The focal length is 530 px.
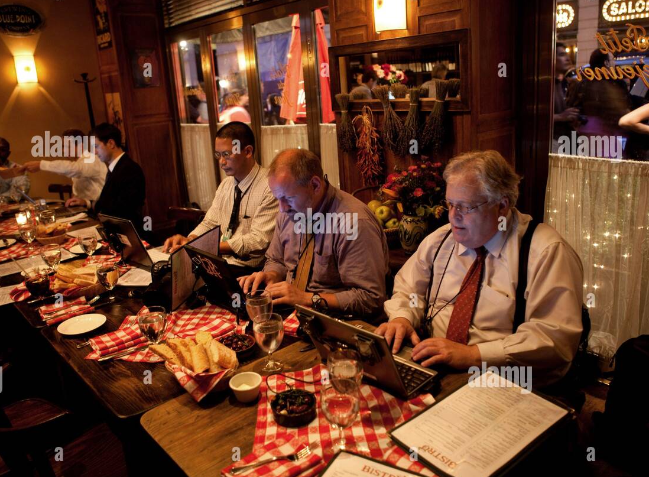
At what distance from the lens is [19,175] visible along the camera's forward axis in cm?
560

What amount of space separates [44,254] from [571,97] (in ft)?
10.2

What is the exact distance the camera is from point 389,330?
1915 mm

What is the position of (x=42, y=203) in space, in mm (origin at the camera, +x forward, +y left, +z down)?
(4730, 2510, -314)

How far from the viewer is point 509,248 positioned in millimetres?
1981

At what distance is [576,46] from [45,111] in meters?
6.55

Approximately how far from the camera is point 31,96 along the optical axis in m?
6.93

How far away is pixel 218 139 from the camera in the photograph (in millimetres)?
3451

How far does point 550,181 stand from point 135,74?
5269 mm

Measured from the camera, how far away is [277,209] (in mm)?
3458

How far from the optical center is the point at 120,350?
202cm

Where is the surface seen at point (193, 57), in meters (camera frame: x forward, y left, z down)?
(6.42, 1.57, -2.17)

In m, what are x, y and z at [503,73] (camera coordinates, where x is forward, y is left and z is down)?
(3.27, -1.10, -1.01)

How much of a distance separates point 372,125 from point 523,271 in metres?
2.12

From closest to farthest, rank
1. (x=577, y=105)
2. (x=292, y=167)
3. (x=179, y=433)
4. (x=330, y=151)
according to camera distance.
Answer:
1. (x=179, y=433)
2. (x=292, y=167)
3. (x=577, y=105)
4. (x=330, y=151)

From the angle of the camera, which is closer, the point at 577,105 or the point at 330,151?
the point at 577,105

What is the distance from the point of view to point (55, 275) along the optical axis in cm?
274

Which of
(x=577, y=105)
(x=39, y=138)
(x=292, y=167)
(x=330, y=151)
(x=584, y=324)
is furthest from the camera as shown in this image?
(x=39, y=138)

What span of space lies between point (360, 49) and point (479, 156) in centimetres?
202

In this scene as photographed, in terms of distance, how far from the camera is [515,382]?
1.74 meters

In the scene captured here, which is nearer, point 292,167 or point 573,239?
point 292,167

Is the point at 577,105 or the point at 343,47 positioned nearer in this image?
the point at 577,105

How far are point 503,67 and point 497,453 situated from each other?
2629mm
